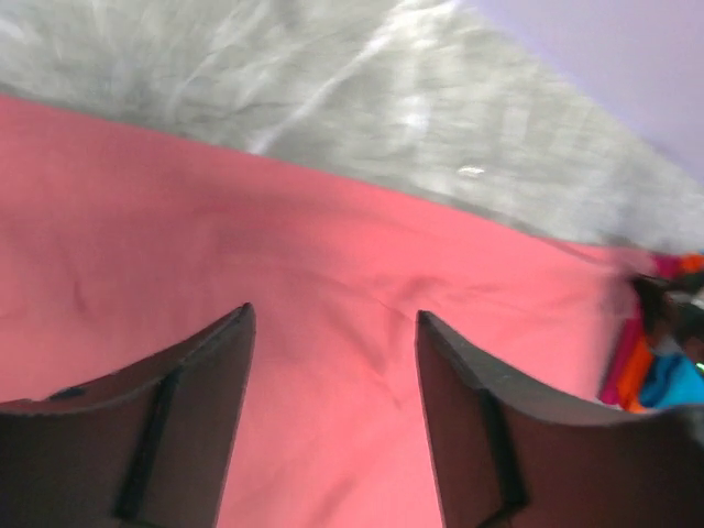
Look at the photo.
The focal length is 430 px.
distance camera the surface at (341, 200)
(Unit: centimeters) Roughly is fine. 24
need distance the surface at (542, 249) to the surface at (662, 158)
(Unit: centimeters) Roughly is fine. 24
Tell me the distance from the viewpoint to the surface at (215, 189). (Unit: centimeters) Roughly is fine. 20
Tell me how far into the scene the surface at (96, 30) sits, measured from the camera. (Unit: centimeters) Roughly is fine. 16
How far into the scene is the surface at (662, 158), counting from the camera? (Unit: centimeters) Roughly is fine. 48
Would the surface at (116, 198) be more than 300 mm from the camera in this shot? Nope
